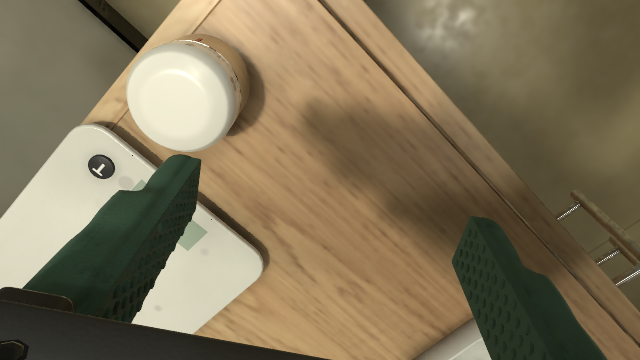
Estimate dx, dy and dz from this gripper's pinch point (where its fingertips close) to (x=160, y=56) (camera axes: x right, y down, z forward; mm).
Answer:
(-89, -77, 85)

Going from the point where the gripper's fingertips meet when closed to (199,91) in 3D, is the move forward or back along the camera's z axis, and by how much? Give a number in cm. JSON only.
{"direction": "forward", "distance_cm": 8.9}

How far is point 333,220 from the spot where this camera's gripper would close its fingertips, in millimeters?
193

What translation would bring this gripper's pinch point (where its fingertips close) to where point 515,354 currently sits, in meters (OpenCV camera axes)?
(0.043, 0.031, -0.044)

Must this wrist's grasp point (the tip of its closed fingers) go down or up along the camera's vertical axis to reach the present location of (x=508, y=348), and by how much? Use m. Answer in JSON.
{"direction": "down", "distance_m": 0.031}

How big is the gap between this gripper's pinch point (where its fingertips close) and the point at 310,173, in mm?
176

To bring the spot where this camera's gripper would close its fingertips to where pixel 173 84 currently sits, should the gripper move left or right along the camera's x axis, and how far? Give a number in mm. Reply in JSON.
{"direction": "left", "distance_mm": 83}

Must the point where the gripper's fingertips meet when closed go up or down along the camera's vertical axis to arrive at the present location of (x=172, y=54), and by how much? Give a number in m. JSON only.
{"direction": "up", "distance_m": 0.078}

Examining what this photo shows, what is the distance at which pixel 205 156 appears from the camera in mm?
324

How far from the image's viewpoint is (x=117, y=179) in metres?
0.31

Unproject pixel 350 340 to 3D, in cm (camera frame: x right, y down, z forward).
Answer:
(2.7, 14.2, 39.4)

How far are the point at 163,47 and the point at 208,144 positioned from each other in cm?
5.7

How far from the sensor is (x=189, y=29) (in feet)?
0.94

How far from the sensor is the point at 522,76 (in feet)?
3.61

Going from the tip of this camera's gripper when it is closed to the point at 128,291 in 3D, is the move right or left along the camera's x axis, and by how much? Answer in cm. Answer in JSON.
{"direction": "left", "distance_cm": 4.6}

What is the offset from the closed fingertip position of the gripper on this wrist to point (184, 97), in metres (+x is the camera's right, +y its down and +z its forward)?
(-0.078, -0.056, 0.090)

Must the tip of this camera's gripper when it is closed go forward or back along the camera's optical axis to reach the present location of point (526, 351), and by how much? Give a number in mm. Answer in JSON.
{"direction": "back", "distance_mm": 49}

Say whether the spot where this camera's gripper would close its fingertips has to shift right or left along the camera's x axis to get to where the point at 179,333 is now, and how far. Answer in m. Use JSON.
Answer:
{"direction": "left", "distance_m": 0.024}

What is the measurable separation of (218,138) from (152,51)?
0.190ft

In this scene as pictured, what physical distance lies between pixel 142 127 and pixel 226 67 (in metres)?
0.06
